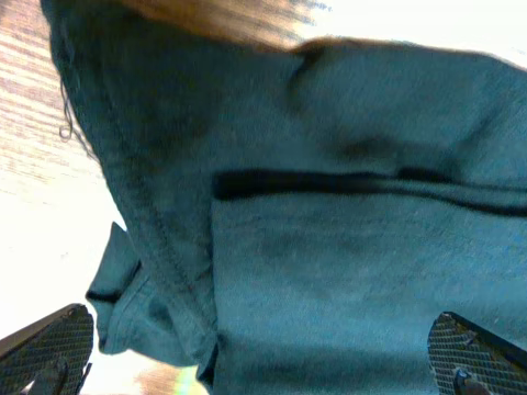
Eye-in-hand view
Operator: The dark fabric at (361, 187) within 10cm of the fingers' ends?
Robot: Yes.
